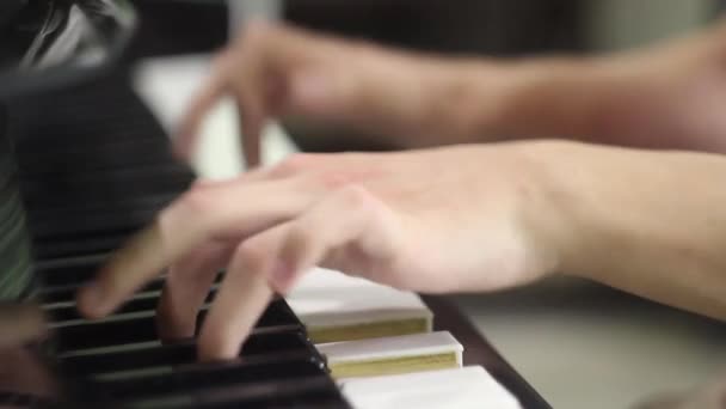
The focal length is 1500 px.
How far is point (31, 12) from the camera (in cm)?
56.5
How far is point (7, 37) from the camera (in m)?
0.55
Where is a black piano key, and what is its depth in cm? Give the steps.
Location: (179, 353)
Edges: (60, 365), (306, 341)
Size in the image = sqrt((306 - 60)^2 + (365 - 341)^2) = 247 px
Real size ≈ 8.8 cm
Depth = focal length * real size / size in the image = 1500 * 8.8 / 247 = 53.4 cm
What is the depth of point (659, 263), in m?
0.58
